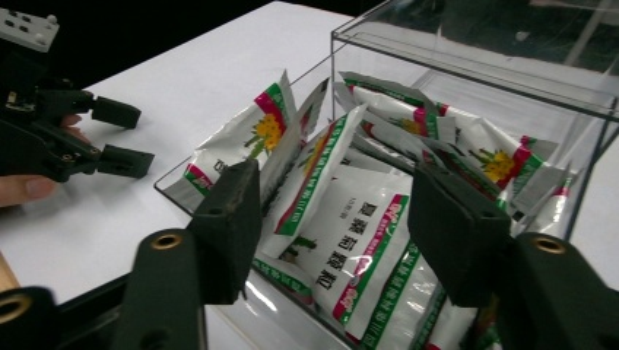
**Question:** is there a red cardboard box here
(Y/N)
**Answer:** N.

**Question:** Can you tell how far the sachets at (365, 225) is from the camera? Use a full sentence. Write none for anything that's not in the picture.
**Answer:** The scene depth at the sachets at (365, 225) is 139 mm.

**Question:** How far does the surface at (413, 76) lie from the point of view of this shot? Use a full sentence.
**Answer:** The camera is separated from the surface at (413, 76) by 182 mm.

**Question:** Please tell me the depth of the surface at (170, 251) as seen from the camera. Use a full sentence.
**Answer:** Measured from the camera, the surface at (170, 251) is 62 mm away.

